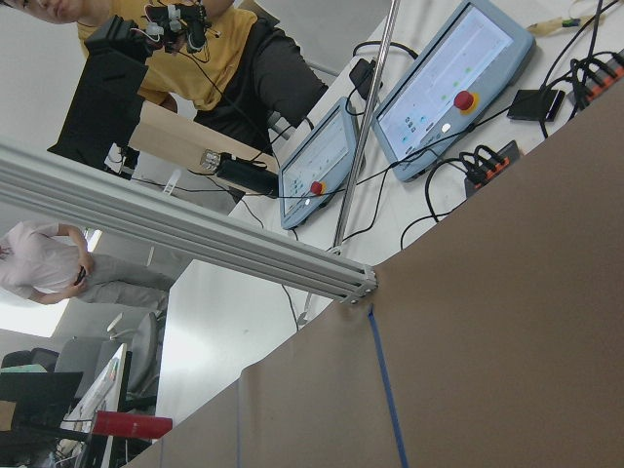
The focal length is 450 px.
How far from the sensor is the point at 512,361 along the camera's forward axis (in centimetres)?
44.3

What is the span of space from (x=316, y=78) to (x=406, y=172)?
715mm

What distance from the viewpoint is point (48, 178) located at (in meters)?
0.424

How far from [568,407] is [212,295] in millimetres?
1191

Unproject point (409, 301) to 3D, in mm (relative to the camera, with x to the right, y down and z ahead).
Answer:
(124, 89, 581)

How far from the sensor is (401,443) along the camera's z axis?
0.523 meters

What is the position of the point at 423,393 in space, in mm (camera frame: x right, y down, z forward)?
(127, 185, 519)

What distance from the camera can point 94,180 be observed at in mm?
449

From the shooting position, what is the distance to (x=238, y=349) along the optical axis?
117.6cm

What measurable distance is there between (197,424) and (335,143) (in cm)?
69.8

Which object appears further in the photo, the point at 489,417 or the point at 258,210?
the point at 258,210

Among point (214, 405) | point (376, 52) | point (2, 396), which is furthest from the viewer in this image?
point (2, 396)

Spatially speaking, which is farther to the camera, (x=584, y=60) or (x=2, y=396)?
(x=2, y=396)

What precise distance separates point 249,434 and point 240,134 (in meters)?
1.069

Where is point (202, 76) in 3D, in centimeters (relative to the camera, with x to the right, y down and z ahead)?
(-37.1, -52.2, 150.9)

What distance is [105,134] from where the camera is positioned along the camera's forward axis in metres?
1.137

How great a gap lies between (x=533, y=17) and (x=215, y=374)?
1.093m

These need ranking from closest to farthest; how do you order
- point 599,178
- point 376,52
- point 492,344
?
point 599,178 < point 492,344 < point 376,52

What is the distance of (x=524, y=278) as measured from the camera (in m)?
0.460

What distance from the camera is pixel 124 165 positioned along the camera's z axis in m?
1.217

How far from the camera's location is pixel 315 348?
71.7 centimetres

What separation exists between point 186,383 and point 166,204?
1066 mm

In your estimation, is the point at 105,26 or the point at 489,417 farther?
the point at 105,26
